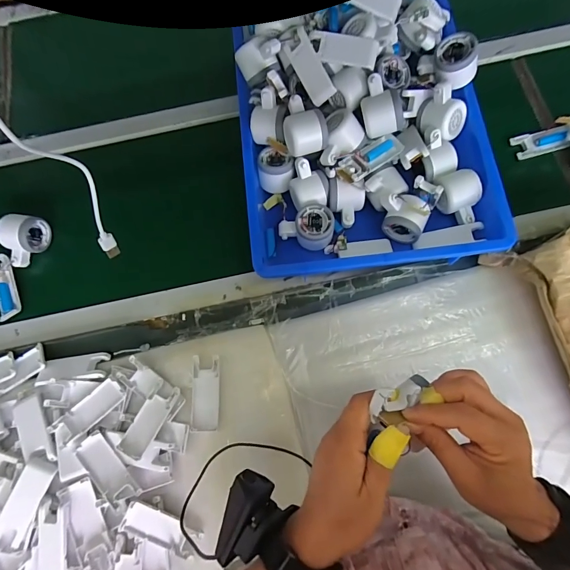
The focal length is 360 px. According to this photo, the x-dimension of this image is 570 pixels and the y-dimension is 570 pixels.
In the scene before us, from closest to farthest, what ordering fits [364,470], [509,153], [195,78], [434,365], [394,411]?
1. [364,470]
2. [394,411]
3. [434,365]
4. [509,153]
5. [195,78]

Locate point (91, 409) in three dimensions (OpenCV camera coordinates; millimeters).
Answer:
(-272, 175, 505)

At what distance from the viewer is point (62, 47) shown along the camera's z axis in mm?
714

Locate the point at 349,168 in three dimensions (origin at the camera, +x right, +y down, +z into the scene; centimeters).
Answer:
(9.6, -17.4, 53.8)

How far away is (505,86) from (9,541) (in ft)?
3.469

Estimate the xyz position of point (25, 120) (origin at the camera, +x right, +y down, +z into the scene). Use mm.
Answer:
(-523, -332, 725)

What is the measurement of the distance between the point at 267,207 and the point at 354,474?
43.7cm

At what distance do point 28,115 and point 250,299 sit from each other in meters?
0.614

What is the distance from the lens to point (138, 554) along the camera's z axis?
0.465 m

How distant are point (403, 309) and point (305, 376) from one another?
0.178m

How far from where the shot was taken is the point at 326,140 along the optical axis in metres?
0.533

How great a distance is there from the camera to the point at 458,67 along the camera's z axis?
1.744 ft

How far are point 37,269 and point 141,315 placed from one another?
0.679ft

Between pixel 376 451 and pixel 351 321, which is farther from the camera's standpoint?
pixel 351 321

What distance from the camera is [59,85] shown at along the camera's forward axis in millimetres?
734

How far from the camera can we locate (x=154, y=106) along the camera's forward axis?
0.804 m

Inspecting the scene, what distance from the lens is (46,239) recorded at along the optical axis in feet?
1.998

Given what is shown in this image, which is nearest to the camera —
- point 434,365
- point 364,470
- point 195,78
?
point 364,470

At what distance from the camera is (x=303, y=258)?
571mm

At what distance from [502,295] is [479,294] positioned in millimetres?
33

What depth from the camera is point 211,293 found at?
22.45 inches
